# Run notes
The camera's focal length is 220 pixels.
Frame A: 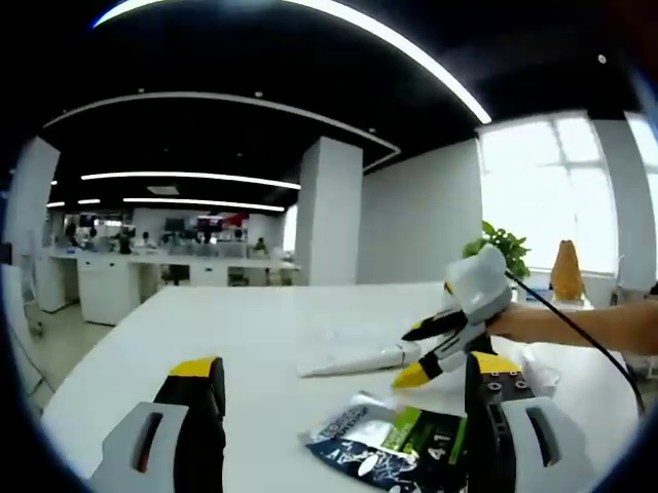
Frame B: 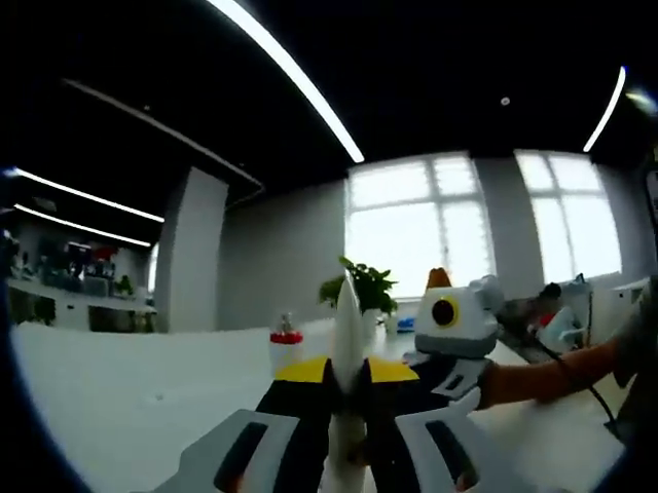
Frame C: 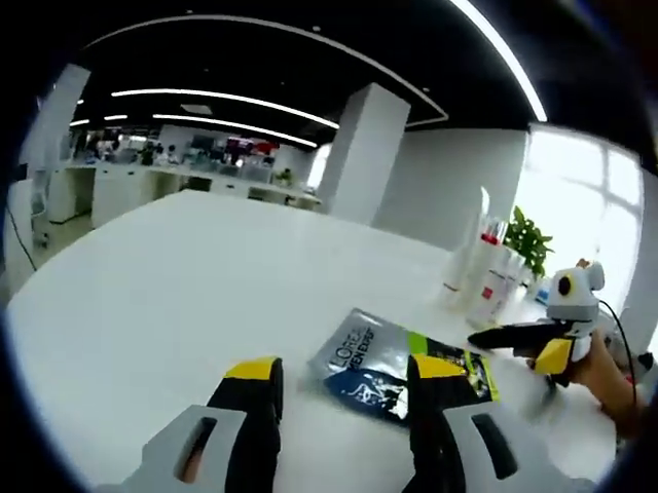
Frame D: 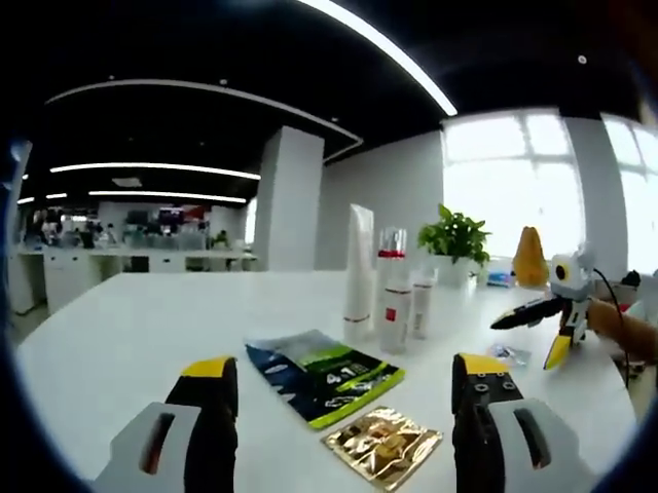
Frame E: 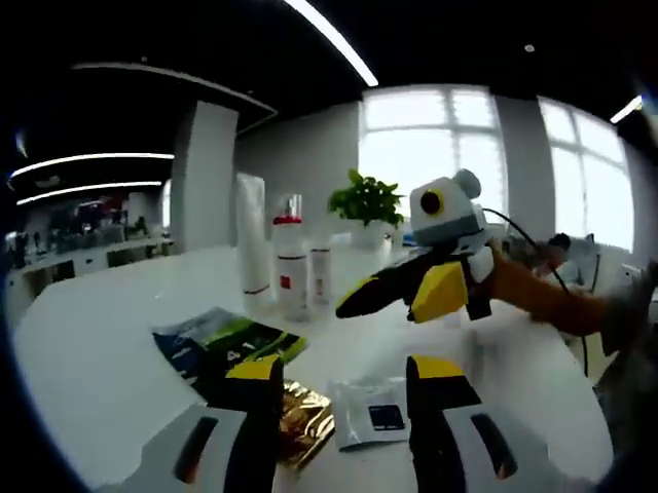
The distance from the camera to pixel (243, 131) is 310.5cm.
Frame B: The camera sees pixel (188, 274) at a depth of 215.4cm.
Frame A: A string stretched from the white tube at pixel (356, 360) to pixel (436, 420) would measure 15.0cm.
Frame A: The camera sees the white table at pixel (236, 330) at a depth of 39.8cm.
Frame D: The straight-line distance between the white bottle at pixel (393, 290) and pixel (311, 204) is 280.8cm.
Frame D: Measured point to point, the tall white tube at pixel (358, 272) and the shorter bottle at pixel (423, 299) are 10.7cm apart.
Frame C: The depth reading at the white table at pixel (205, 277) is 18.7cm.
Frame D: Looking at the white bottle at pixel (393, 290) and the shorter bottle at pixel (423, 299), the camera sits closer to the white bottle.
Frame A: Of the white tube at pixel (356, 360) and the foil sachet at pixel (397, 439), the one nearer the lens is the foil sachet.
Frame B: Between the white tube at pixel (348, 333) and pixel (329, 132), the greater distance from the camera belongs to pixel (329, 132).
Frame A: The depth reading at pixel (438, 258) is 265.6cm.
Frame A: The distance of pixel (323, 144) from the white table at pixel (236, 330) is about 292.8cm.
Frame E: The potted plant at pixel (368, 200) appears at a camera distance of 96.8cm.
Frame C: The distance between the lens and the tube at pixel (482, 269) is 31.8cm.
